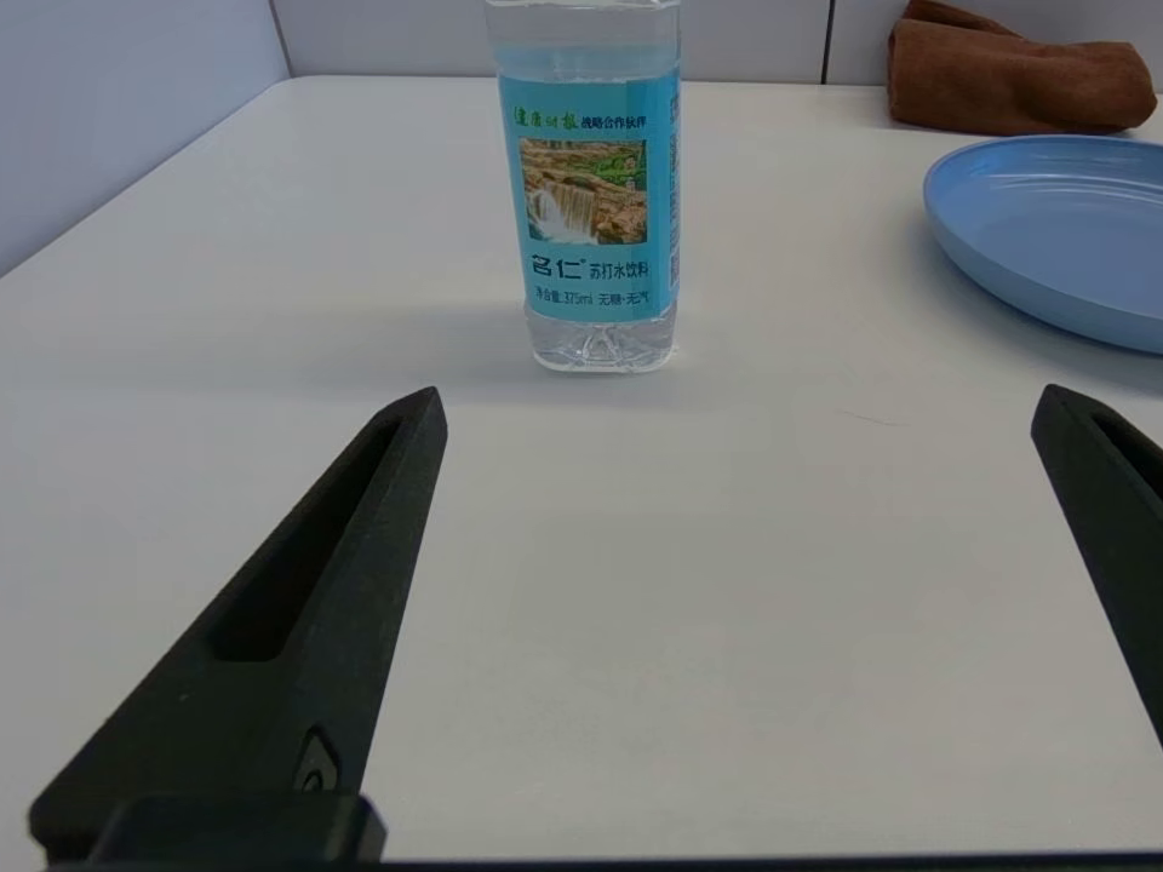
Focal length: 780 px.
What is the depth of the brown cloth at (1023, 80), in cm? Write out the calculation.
Physical size ≈ 17.3 cm
Edges: (889, 56), (1156, 104)
Apparent size = √((1156 − 889)² + (104 − 56)²) = 271 px
Depth = focal length × physical size / apparent size = 780 × 17.3 / 271 = 49.8 cm
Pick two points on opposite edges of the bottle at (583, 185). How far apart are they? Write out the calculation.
Physical size ≈ 5.5 cm
Edges: (511, 185), (677, 185)
Apparent size = 677 − 511 = 166 px
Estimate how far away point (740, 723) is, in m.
0.193
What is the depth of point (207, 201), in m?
0.417
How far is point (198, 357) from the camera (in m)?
0.307
